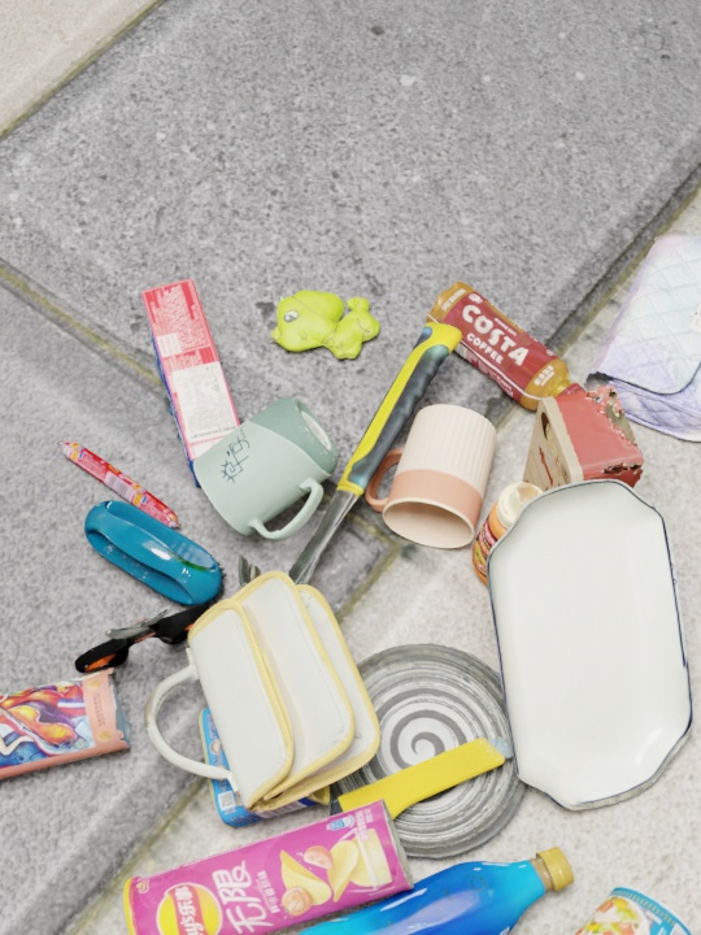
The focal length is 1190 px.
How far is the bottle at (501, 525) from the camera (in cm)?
100.7
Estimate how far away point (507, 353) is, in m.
1.11
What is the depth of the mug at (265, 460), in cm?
103.8
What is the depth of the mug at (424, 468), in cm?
108.4
